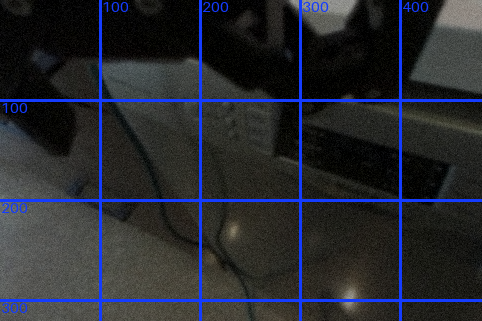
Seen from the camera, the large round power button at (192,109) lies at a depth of 33.2 centimeters.
